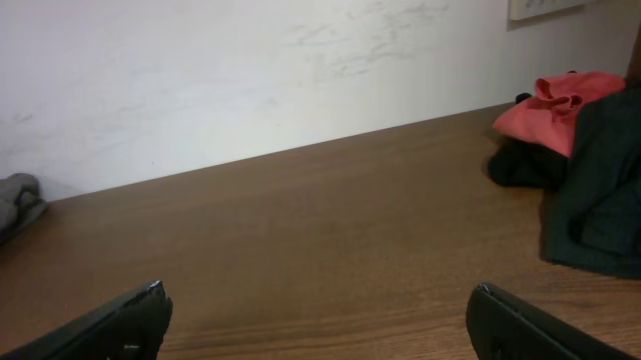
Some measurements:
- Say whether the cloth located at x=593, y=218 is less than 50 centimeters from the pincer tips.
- yes
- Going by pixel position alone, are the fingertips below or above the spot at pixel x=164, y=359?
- above
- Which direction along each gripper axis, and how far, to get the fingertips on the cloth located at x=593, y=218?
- right 24.9 centimeters / down 8.2 centimeters / forward 18.0 centimeters
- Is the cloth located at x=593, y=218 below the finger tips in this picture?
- no
